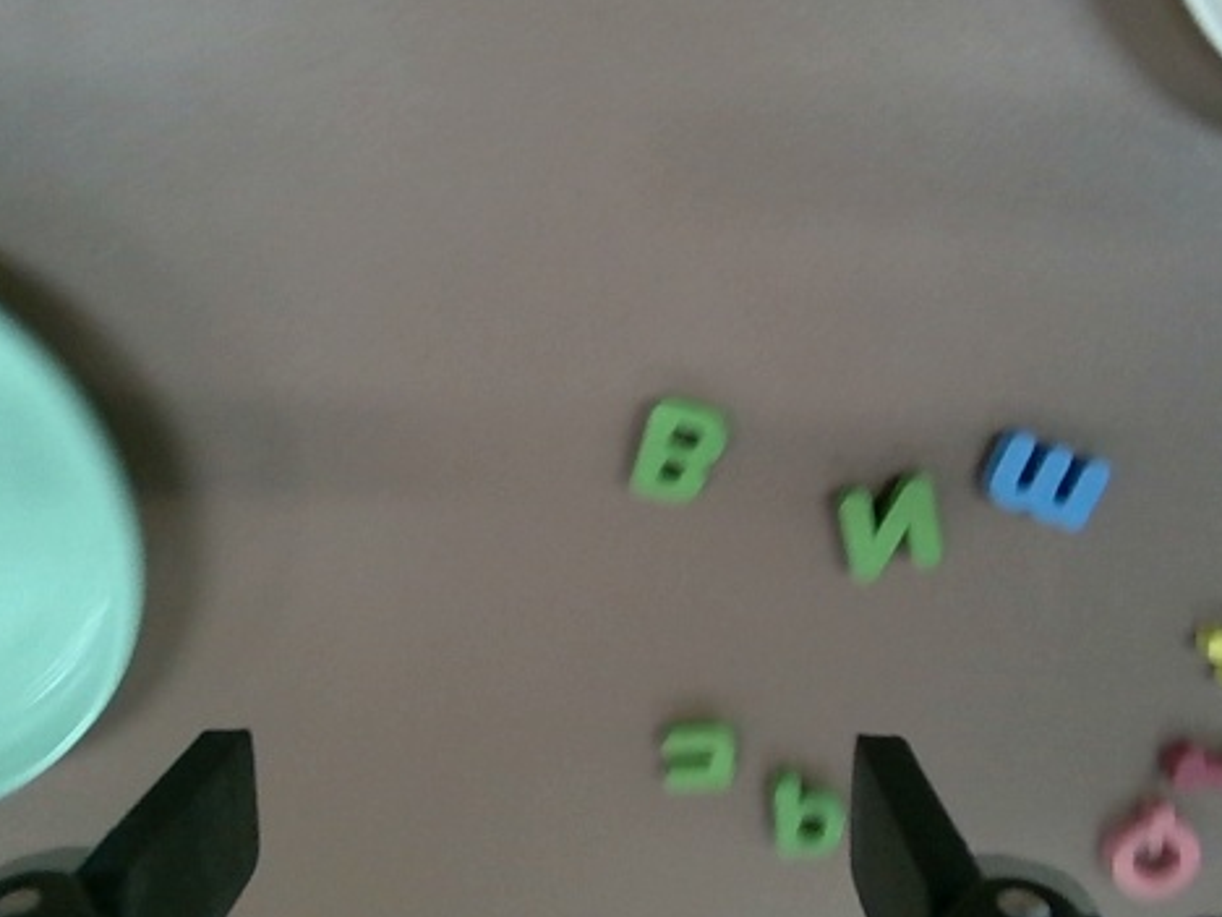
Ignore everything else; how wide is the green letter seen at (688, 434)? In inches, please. Around 0.9 inches
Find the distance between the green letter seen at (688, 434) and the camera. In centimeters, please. Around 32.6 centimeters
